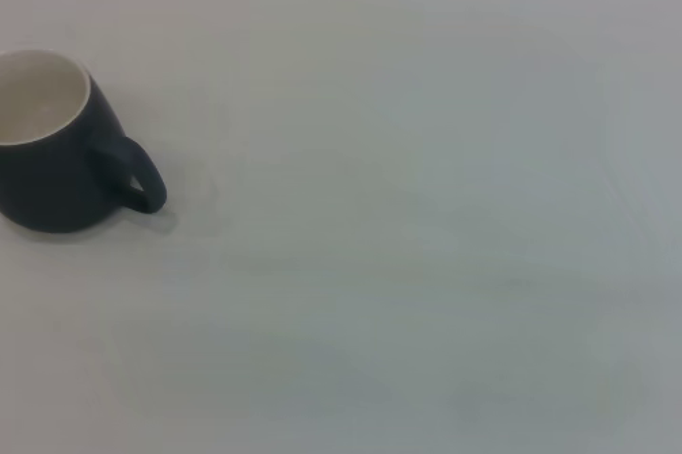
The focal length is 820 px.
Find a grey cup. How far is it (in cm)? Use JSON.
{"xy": [50, 147], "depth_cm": 48.9}
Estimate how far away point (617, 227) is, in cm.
56.8
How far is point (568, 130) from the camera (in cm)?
60.9
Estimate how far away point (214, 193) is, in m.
0.577
